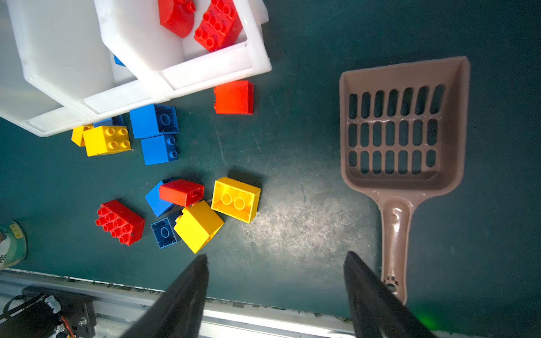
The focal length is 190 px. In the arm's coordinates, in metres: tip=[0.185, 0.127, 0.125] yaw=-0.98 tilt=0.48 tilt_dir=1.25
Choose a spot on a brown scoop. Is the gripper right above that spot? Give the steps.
Brown scoop: at (395, 201)
Spot straight below the gripper: (302, 195)
Error right in the image ≈ 0.081 m
Error up in the image ≈ 0.009 m, after correcting for the viewing angle (in raw pixels, the point is below the landing spot)
Image right, in the arm's axes = (cos(yaw), sin(yaw)) = (cos(-0.98), sin(-0.98)) = (0.557, -0.830)
Image up, in the arm's axes = (-sin(yaw), cos(yaw)) = (0.830, 0.557)
Move = error right * image right + error up * image up = 0.081 * (0.557, -0.830) + 0.009 * (0.830, 0.557) = (0.053, -0.062) m
New position = tip + move = (0.185, 0.127) + (0.053, -0.062) = (0.238, 0.065) m
Length of the move = sqrt(0.053^2 + (-0.062)^2) = 0.082 m
Lined up (within 0.02 m)? 0.082 >= 0.02, so no
